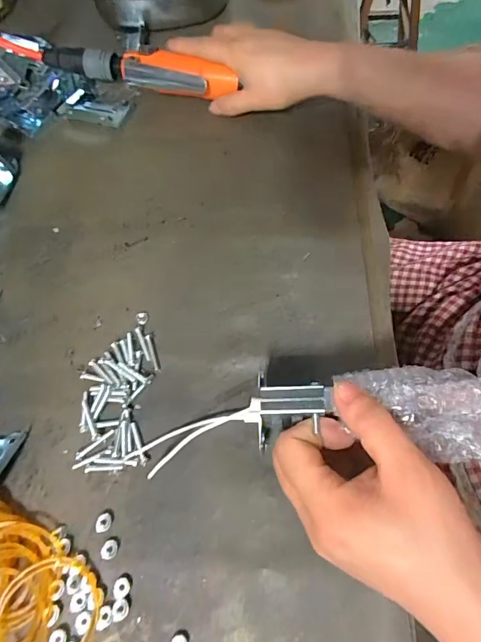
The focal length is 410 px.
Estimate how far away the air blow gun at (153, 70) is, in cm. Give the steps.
Endpoints: (42, 49), (240, 87)
Physical size ≈ 19.5 cm
Size in the image = √((240 − 42)² + (87 − 49)²) = 202 px
Depth = focal length × physical size / size in the image = 410 × 19.5 / 202 = 39.6 cm
